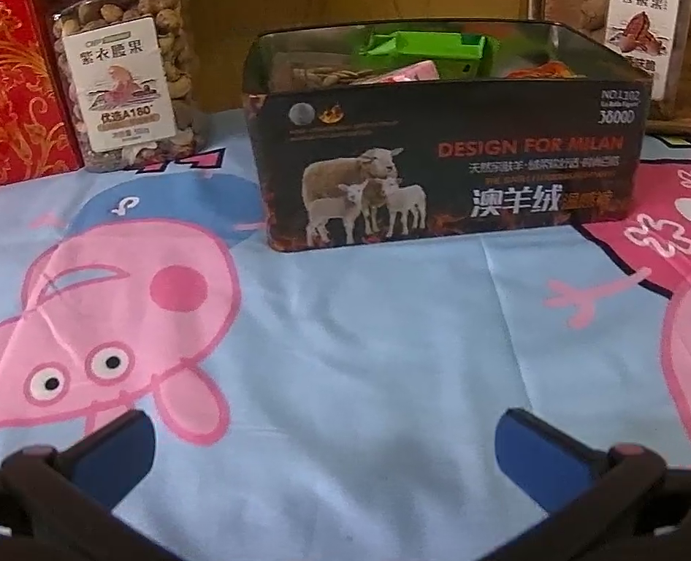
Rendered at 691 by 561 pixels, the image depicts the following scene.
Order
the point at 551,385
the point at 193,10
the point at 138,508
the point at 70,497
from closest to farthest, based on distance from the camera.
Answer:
1. the point at 70,497
2. the point at 138,508
3. the point at 551,385
4. the point at 193,10

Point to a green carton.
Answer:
(425, 46)

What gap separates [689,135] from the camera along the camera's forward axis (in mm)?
358

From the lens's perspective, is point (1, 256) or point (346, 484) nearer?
point (346, 484)

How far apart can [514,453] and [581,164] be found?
0.591 feet

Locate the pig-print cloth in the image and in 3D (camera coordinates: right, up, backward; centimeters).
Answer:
[356, 356], at (0.4, -3.1, -22.0)

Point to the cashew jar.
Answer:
(129, 57)

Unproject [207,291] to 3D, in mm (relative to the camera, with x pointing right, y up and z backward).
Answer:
(-66, -5, -255)

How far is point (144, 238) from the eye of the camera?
11.43 inches

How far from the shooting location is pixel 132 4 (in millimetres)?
302

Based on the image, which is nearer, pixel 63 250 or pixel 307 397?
pixel 307 397

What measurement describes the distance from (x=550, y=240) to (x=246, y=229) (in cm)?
16.1

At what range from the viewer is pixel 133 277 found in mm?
266

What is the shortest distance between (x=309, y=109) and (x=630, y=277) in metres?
0.174

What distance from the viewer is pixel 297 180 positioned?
24.9 cm

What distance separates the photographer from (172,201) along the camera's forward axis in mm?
316

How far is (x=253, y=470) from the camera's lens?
18.3cm

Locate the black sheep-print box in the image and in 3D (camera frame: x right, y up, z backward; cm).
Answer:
(454,159), at (5.1, 5.7, -24.8)

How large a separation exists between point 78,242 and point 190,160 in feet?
0.344

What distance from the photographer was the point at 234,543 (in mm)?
163

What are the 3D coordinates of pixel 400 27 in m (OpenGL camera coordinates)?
(0.036, 0.164, -0.325)
